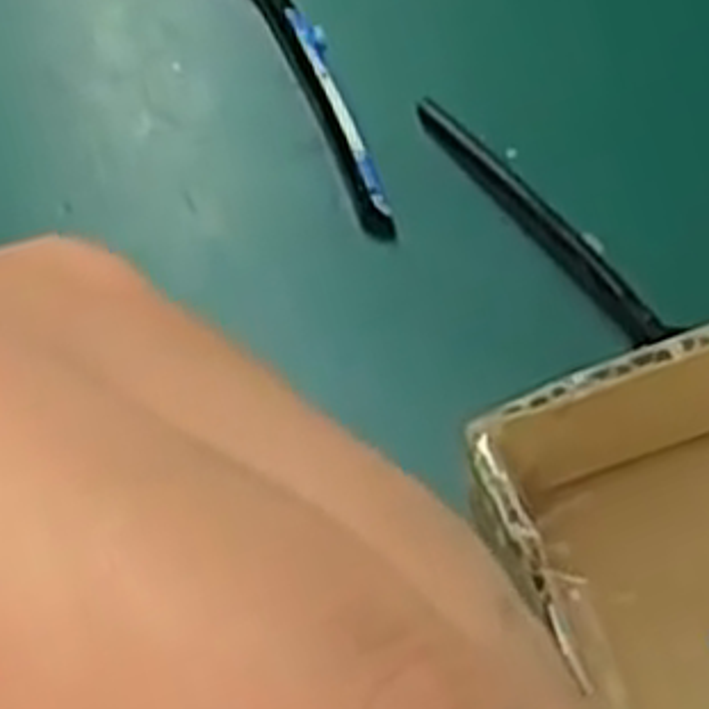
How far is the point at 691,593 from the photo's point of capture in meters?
0.27

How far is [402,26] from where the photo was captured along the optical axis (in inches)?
12.91

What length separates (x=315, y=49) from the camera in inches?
12.07

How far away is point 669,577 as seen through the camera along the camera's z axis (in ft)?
0.88

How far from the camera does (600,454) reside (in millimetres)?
275

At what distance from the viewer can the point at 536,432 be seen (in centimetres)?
27.4

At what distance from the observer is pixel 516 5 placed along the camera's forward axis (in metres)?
0.33
